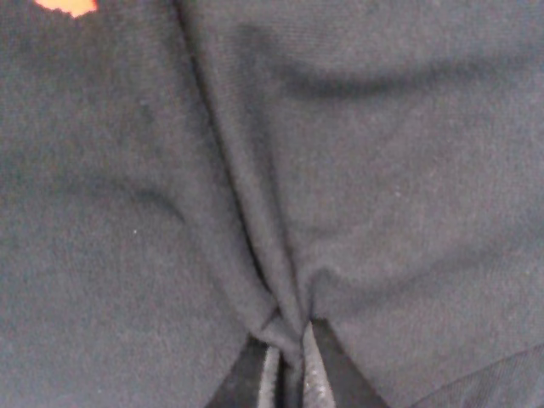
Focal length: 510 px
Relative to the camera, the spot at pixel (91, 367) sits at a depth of 0.111 m.
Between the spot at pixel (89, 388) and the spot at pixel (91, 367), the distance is 0.007 m.
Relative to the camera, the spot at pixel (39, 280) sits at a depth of 0.107 m.
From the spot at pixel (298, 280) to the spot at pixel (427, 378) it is 0.036 m.
